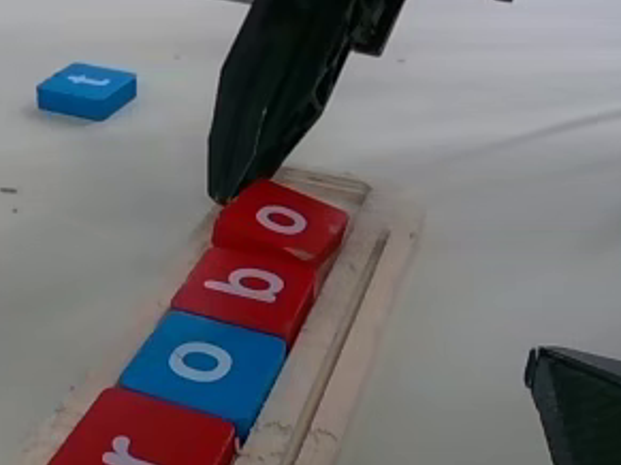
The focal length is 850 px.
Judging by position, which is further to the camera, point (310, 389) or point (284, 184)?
point (284, 184)

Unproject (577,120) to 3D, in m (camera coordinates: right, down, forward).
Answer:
(0.110, -0.046, 0.375)

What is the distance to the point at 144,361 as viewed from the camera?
18.6cm

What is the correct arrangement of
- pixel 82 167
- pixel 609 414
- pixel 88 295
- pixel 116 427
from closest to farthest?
pixel 609 414 → pixel 116 427 → pixel 88 295 → pixel 82 167

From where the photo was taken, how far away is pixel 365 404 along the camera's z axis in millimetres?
207

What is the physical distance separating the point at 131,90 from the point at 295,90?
0.119 m

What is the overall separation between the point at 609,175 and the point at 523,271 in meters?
0.085

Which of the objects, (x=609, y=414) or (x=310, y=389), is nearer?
(x=609, y=414)

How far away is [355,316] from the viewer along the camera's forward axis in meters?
0.221

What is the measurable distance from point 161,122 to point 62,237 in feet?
0.307

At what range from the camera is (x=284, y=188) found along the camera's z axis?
0.823 feet

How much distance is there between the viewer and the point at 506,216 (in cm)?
29.3

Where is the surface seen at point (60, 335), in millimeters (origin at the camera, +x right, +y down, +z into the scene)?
(-66, 27, 215)

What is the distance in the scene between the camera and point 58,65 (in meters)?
0.378

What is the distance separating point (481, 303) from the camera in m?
0.249

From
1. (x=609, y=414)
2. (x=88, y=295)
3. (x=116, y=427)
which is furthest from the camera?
(x=88, y=295)

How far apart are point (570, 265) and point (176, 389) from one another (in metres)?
0.144

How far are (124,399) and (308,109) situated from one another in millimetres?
119

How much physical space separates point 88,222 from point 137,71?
13.5cm

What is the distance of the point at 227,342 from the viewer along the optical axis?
0.195 m

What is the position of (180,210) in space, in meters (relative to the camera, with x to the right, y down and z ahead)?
(-0.043, -0.007, 0.274)

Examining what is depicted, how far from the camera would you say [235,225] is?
232 mm
